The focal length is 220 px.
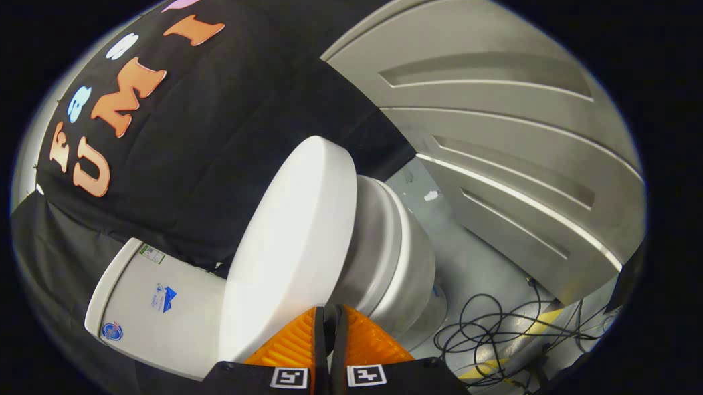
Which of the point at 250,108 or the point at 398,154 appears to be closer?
the point at 250,108

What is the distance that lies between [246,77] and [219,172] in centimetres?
47.6

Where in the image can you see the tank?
(162, 307)

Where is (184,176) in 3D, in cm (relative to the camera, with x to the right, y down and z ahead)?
(-72.8, -12.9, 74.1)

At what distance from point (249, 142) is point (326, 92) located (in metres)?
0.376

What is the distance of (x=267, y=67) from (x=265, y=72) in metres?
0.028

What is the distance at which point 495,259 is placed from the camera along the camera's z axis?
39.2 cm

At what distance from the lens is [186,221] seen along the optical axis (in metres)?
0.858

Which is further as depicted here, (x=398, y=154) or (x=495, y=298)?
(x=398, y=154)

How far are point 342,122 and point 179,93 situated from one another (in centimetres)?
70.3

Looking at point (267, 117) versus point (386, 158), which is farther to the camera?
point (386, 158)

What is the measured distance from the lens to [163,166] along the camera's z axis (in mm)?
677

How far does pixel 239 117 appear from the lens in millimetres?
694

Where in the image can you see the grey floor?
(469, 260)

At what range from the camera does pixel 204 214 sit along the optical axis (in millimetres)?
872

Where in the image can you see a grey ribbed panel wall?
(496, 140)

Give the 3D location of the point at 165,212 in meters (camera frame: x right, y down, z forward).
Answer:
(-0.943, 0.061, 0.792)

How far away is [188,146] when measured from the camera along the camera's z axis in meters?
0.682

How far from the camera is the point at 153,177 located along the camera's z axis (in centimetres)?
67.9

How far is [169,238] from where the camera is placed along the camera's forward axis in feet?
2.865
